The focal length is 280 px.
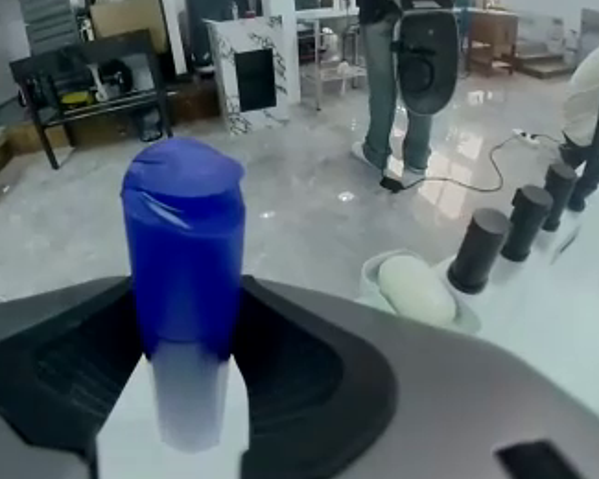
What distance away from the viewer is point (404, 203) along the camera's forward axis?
4.531 ft

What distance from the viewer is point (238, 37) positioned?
142.0 centimetres

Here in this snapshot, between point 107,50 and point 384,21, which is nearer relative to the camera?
point 384,21

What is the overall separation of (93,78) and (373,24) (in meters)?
2.268

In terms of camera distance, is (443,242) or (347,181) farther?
(347,181)

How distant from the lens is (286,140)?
1.818m

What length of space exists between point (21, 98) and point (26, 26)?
920 millimetres

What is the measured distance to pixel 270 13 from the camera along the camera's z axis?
1.730 meters

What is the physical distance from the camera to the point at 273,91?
177.0cm

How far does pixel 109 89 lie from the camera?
5.368 ft

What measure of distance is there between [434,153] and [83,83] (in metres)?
2.770

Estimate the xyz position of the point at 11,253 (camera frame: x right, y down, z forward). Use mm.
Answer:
(-1361, 197, 951)

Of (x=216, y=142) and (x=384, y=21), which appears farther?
(x=216, y=142)

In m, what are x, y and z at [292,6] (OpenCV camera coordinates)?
(0.079, -1.773, 1.741)

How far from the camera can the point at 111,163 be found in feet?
5.277

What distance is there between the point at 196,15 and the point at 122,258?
2.076 meters

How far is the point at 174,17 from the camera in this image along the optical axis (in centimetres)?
160.5
